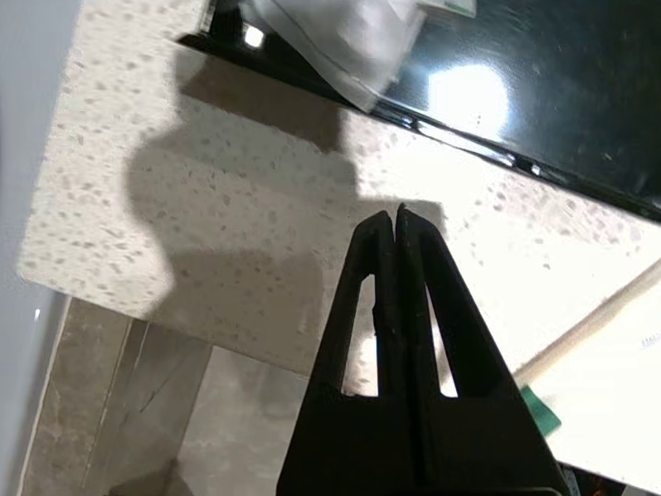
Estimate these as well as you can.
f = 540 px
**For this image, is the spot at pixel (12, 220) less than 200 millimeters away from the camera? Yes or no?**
no

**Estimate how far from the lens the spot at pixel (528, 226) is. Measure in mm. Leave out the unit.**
230

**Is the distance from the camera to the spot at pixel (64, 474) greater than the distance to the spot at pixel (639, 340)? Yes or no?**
yes

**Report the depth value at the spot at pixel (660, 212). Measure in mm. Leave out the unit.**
215

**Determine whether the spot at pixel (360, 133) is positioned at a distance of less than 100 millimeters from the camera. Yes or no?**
no

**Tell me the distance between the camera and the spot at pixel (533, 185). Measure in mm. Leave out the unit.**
226

